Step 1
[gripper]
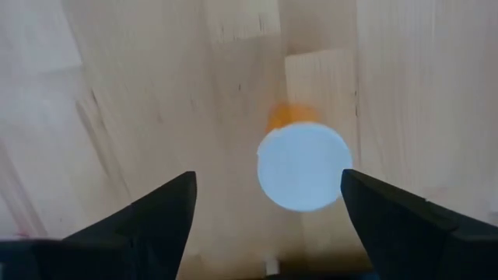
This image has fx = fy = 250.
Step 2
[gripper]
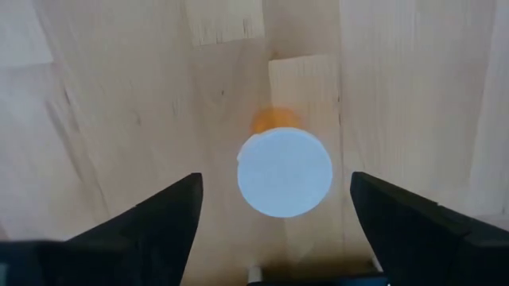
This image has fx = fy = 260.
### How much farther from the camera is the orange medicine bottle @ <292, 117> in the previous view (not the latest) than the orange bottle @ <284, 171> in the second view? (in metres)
0.060 metres

